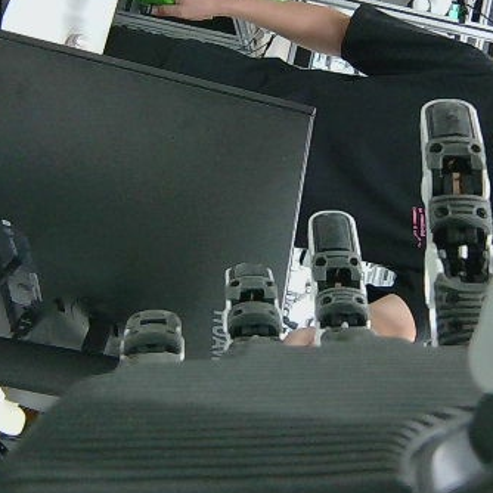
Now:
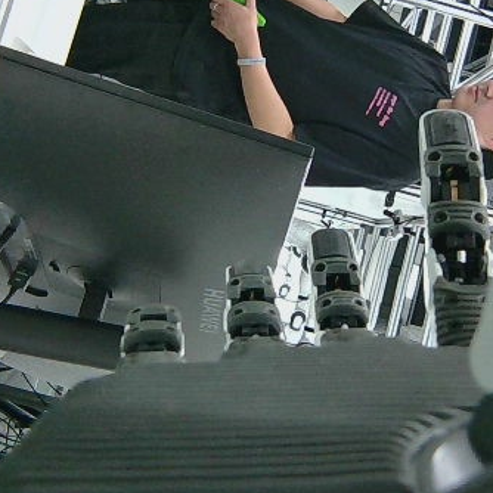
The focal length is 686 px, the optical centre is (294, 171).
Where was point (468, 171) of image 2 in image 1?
moved
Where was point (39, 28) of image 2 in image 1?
hidden
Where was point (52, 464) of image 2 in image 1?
on the gripper
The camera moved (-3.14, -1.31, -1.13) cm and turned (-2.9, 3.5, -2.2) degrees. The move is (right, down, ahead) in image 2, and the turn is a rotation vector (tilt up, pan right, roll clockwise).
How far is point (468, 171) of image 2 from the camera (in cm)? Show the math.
Same point in image 1: it moved, so can't triangulate
Depth ≈ 20.1 cm
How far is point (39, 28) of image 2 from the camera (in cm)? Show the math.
Same point in image 1: hidden, so can't triangulate
Depth ≈ 101.0 cm
